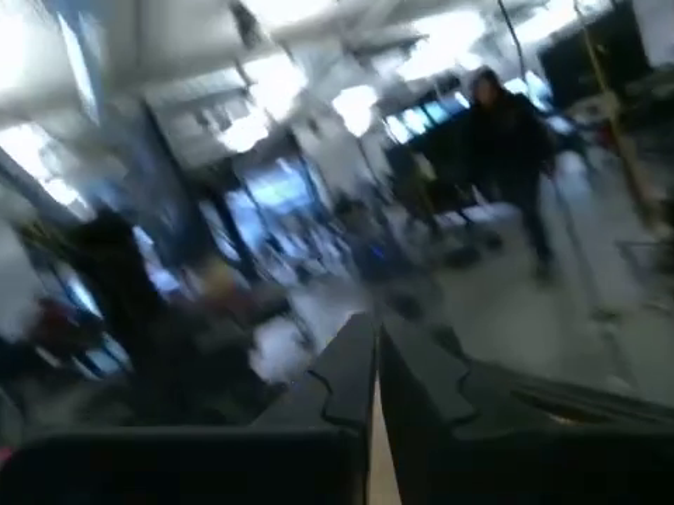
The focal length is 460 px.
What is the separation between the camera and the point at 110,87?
12.156 feet

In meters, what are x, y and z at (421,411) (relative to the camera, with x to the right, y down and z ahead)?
(0.014, 0.026, 0.074)

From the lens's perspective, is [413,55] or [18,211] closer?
[18,211]

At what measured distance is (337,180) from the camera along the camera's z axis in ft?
14.382

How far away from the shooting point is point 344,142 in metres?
4.358

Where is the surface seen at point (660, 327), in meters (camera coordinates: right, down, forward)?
(1.530, 0.355, 2.138)

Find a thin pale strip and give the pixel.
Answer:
[374, 400]

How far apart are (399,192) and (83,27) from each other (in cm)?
283.2

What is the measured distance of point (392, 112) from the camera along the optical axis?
4.270 metres

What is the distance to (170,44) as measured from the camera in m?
3.572

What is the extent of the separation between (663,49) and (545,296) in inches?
62.80

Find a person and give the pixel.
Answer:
(514, 140)

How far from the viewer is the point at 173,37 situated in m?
3.530

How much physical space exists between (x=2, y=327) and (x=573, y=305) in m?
4.364

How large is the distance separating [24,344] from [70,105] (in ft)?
6.573

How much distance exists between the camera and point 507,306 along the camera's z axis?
3.067 m

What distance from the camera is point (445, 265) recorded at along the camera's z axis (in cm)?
436.7

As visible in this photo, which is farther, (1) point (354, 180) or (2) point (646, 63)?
(1) point (354, 180)
